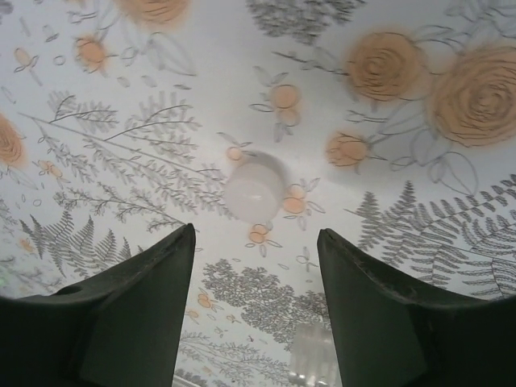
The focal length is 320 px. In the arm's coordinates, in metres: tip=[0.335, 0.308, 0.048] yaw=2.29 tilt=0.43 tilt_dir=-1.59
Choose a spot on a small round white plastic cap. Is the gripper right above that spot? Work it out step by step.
Small round white plastic cap: at (254, 191)
Where the gripper would land: (275, 195)
Error right in the image ≈ -0.012 m
Error up in the image ≈ 0.000 m
Image right, in the arm's axes = (cos(yaw), sin(yaw)) = (cos(2.29), sin(2.29)) = (-0.659, 0.752)
Image up, in the arm's axes = (-sin(yaw), cos(yaw)) = (-0.752, -0.659)
Move = error right · image right + error up · image up = -0.012 · (-0.659, 0.752) + 0.000 · (-0.752, -0.659) = (0.008, -0.009) m
Target = tip + move = (0.335, 0.308) + (0.008, -0.009) = (0.343, 0.299) m
Length of the move = √(0.008² + (-0.009)²) = 0.012 m
Lined up (within 0.02 m)? 0.012 < 0.02, so yes
